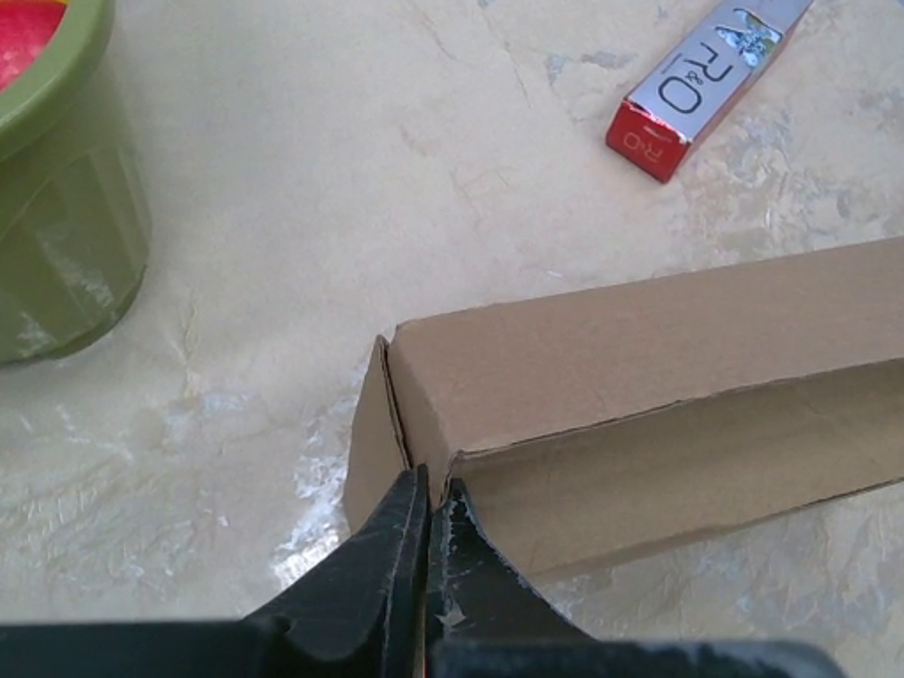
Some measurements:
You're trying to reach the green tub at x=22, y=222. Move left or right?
My answer: left.
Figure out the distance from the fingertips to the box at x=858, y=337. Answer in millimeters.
108 millimeters in a straight line.
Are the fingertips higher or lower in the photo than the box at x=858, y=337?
The fingertips are lower in the photo.
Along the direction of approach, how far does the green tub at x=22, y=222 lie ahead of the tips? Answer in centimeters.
Approximately 10.5 centimeters.
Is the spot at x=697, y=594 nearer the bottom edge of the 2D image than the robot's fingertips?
Yes.
